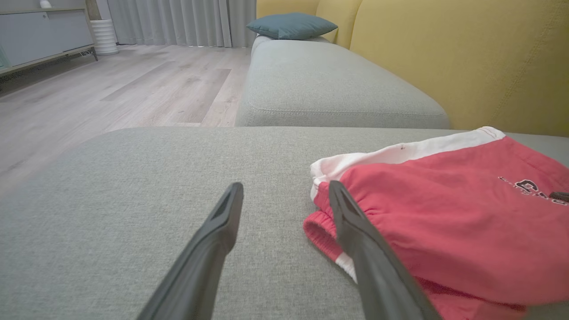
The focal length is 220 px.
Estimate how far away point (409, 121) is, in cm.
52.7
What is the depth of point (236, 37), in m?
3.184
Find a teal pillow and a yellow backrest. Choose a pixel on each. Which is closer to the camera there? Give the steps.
Teal pillow: pixel (291, 24), depth ~ 138.9 cm
Yellow backrest: pixel (466, 58), depth ~ 54.5 cm
Depths: 54.5 < 138.9
Answer: yellow backrest
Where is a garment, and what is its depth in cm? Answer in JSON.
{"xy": [445, 222], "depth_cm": 12.6}
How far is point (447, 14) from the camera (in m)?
0.608
